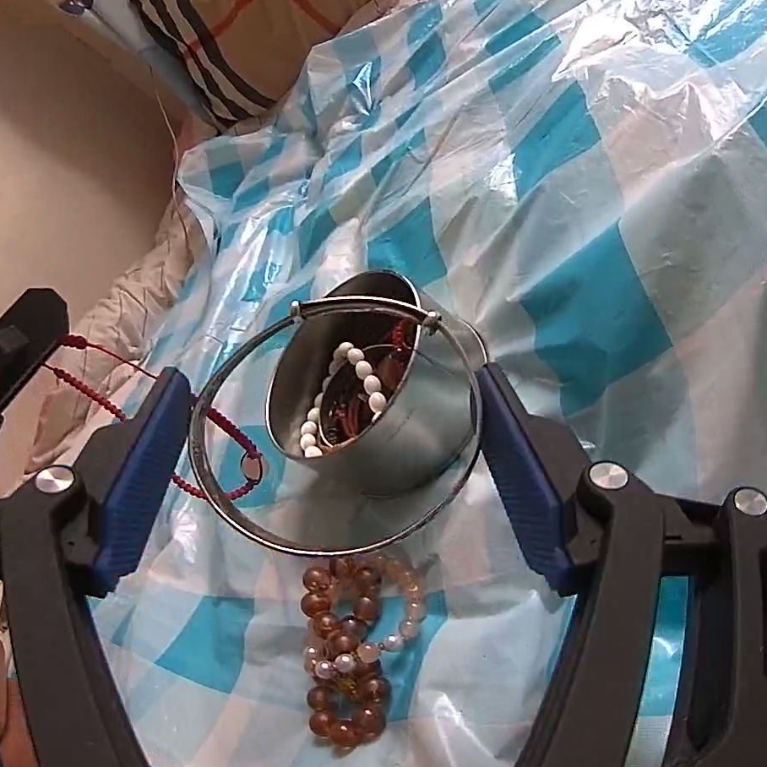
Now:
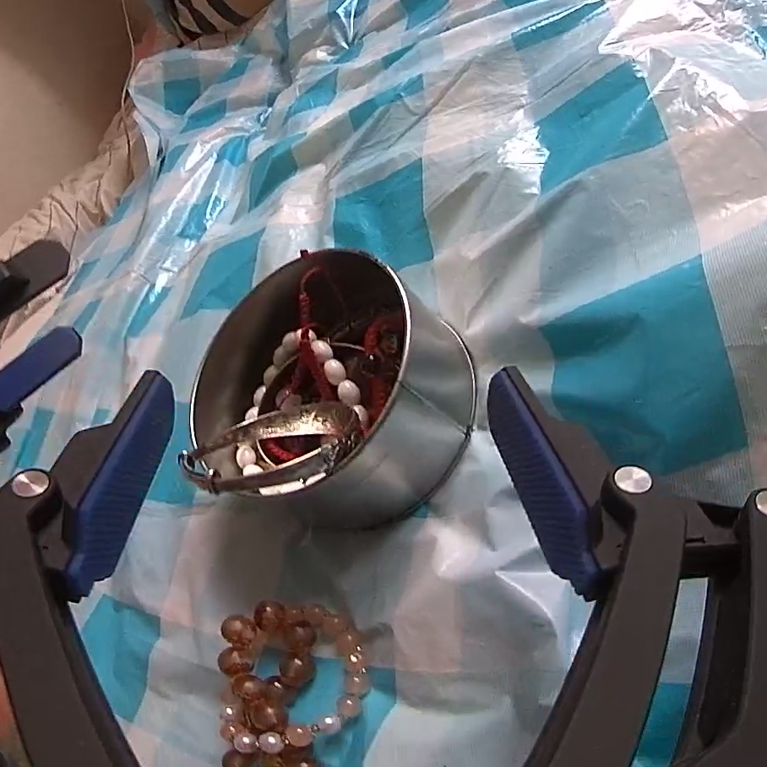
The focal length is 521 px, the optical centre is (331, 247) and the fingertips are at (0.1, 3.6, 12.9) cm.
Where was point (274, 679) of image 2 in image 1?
[348, 618]
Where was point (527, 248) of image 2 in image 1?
[509, 247]
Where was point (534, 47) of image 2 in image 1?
[507, 88]
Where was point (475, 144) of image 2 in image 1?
[468, 177]
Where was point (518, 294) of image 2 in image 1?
[504, 281]
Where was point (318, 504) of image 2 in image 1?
[364, 469]
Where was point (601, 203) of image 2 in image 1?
[555, 199]
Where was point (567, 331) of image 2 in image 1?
[537, 299]
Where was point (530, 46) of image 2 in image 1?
[504, 87]
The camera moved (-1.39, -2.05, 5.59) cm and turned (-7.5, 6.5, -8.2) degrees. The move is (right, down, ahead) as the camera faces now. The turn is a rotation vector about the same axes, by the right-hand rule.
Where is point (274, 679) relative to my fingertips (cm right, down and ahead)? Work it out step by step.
Same point in image 1: (348, 618)
Lens distortion: too large to triangulate
Depth by eye ≈ 12.6 cm
Right of the camera ≈ -1.9 cm
Down from the camera ≈ 14.2 cm
From the fingertips = (right, down, depth) - fingertips = (-1.9, 14.2, 12.6) - (0.1, 3.6, 12.9) = (-2.0, 10.6, -0.3) cm
Would the fingertips close on that exact spot? no
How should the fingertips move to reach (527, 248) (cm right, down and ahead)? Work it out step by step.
Same point in image 1: (509, 247)
Lens distortion: small
Corrected for the turn = (509, 247) rotated by (7.5, -6.5, 8.2) degrees = (449, 200)
Disparity in x = 449 - 527 = -78 px
Pixels from centre = 449 - 331 = 118 px
Depth = (focal length × move right - pixels from centre × move ahead) / disparity = (521 × (-1.39) - 118 × 5.59) / (-78) = (-724.19 - 659.62) / (-78) = -1383.81 / (-78) = 17.7 cm
Right of the camera ≈ 7.0 cm
Down from the camera ≈ 0.1 cm
From the fingertips = (right, down, depth) - fingertips = (7.0, 0.1, 17.7) - (0.1, 3.6, 12.9) = (6.9, -3.5, 4.8) cm
Would the fingertips close on that exact spot? no
